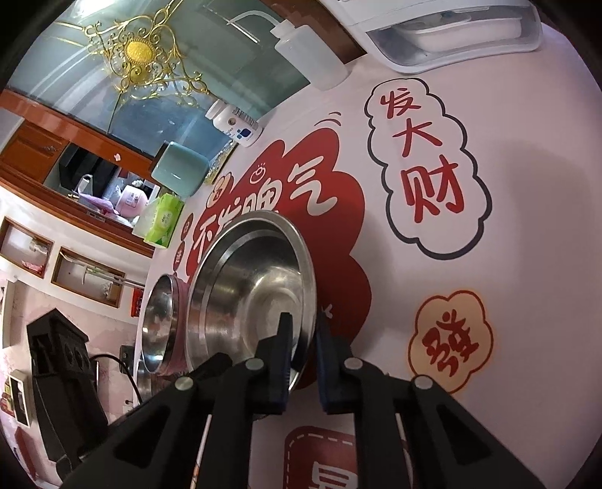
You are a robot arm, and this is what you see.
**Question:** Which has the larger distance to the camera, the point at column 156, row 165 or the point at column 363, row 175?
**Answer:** The point at column 156, row 165

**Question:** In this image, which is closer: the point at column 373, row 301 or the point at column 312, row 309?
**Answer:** The point at column 312, row 309

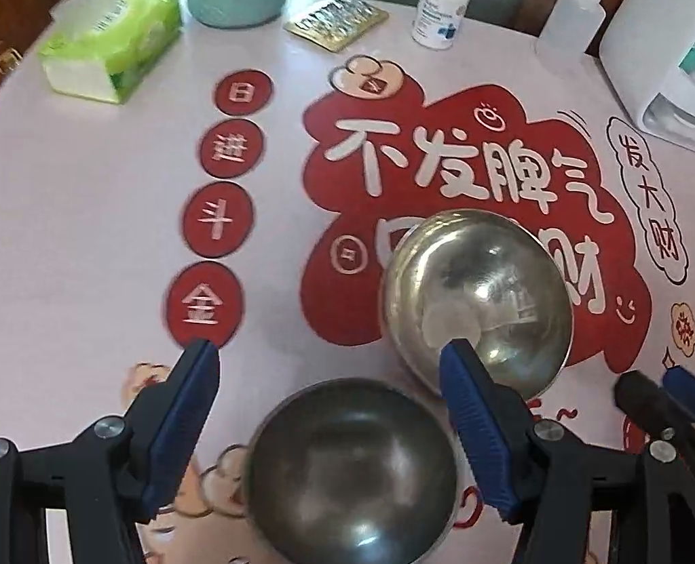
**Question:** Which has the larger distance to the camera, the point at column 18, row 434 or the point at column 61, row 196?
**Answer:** The point at column 61, row 196

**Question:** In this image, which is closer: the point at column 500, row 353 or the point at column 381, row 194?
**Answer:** The point at column 500, row 353

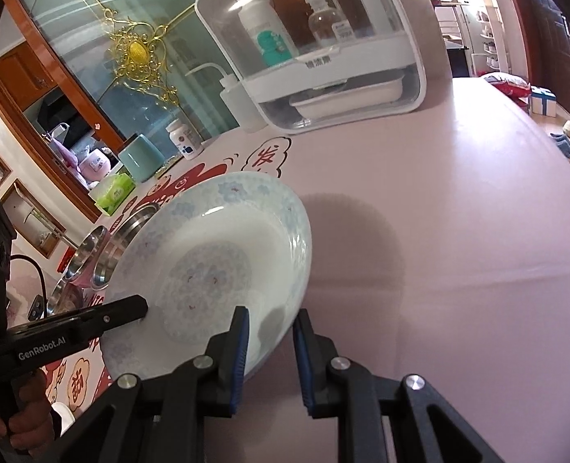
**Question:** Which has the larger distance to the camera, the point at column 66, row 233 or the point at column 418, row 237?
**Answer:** The point at column 66, row 233

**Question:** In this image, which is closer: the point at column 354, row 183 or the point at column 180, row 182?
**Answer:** The point at column 354, row 183

